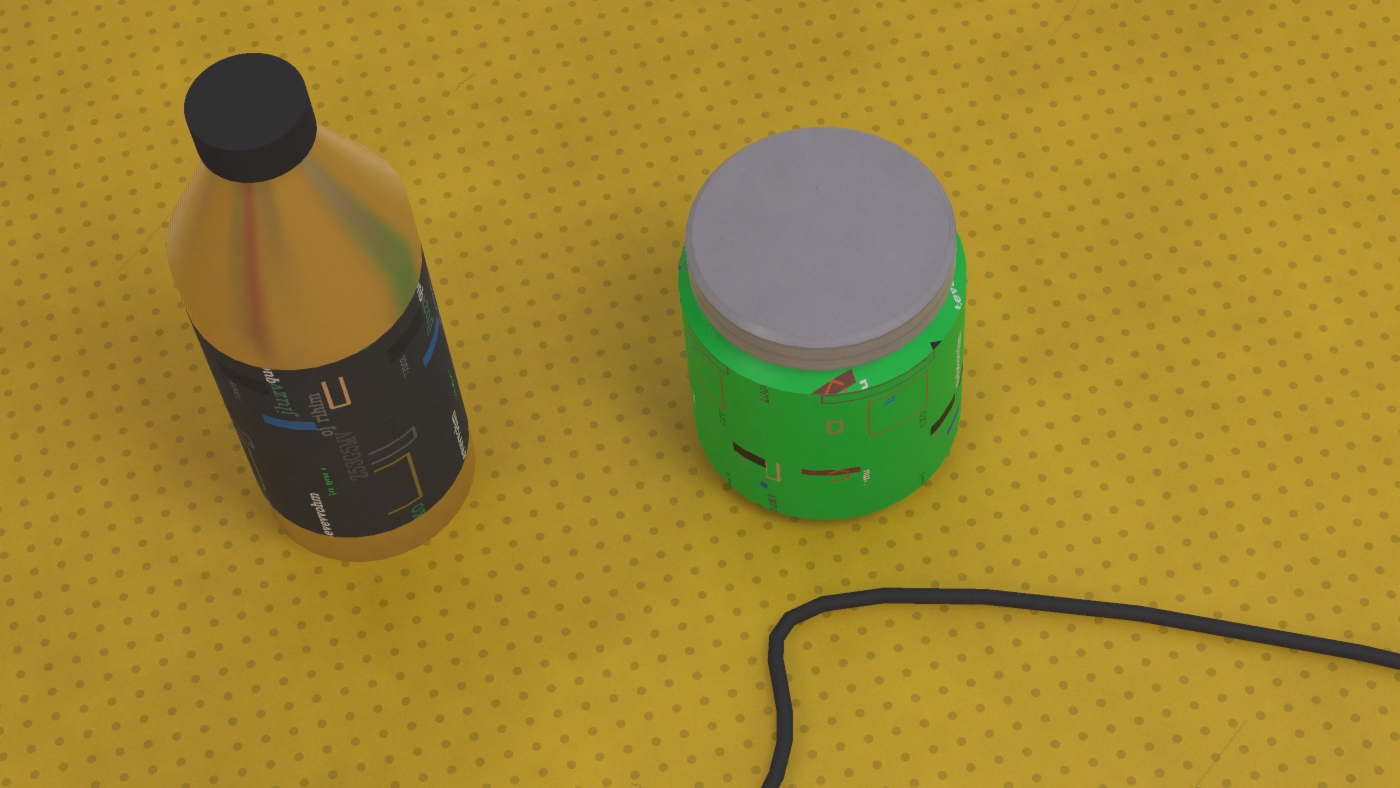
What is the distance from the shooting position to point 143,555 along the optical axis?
762 millimetres

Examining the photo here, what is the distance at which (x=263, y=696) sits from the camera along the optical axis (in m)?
0.735

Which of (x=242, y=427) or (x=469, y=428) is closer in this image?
(x=242, y=427)

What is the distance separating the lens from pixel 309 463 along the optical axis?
2.324ft

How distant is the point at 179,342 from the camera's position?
2.629ft

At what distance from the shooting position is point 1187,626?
2.378ft

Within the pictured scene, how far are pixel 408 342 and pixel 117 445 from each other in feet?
0.468

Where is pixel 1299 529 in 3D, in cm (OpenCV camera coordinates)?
(17.2, 3.9, 74.3)

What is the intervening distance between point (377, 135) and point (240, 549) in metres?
0.155

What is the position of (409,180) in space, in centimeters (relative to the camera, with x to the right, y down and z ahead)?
(-9.3, -6.9, 82.9)

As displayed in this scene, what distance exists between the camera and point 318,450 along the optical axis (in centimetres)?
70.2

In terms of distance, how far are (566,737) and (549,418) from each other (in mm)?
105

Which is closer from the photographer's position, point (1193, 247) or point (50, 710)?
point (50, 710)

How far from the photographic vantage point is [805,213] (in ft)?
2.284

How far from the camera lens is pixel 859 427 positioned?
27.76 inches
